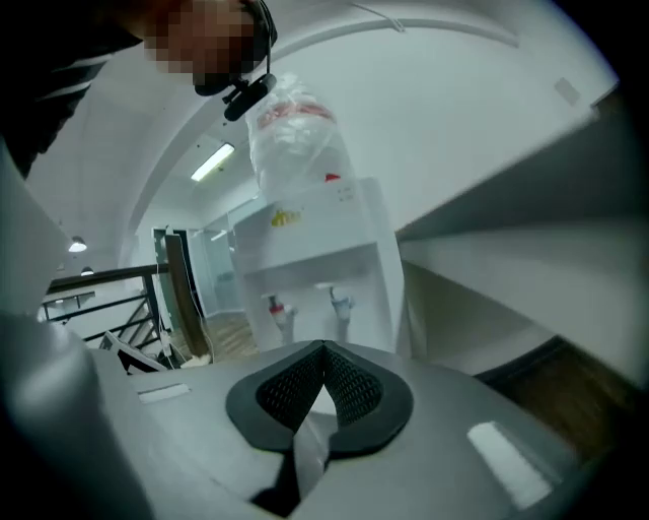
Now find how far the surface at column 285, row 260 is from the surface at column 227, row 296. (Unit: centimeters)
approximately 383.3 cm
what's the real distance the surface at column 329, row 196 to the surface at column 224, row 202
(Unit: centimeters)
approximately 364.8 cm
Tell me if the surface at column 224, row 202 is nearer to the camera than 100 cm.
nope
